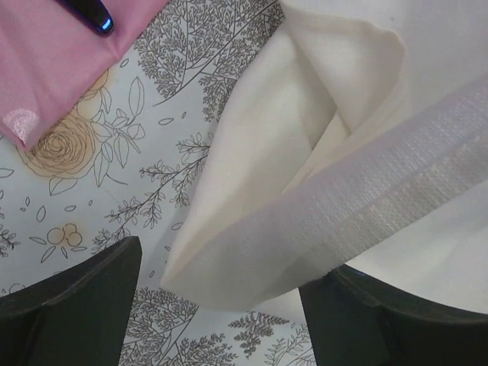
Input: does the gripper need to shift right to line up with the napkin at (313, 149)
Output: yes
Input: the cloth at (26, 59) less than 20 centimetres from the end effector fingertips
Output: yes
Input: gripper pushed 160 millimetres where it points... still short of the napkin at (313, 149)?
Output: no
